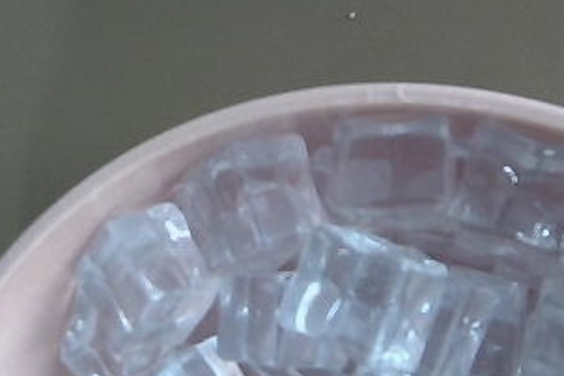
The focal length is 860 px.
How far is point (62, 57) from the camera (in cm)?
26.5
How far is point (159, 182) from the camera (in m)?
0.181
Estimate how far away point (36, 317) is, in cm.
19.0
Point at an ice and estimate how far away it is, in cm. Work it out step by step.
Location: (142, 279)
Edges: (86, 252), (178, 343)
Size in the image = √((178 - 86)² + (343 - 252)²) = 129 px
True size ≈ 2.8 cm
Distance from the camera = focal length · true size / size in the image = 860 · 2.8 / 129 = 18.7 cm
